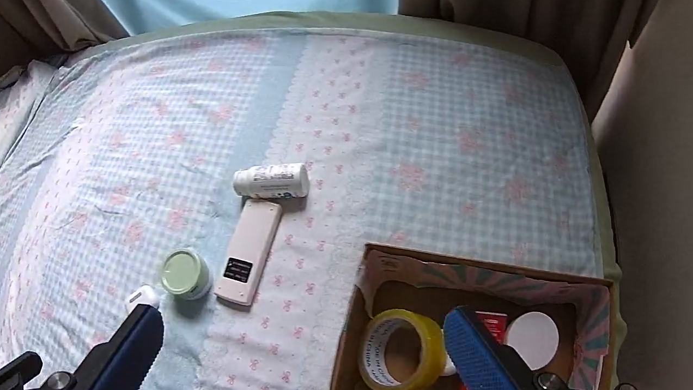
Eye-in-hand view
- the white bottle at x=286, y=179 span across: 4.7 centimetres
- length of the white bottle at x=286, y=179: 11.4 centimetres
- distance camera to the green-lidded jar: 43.8 centimetres
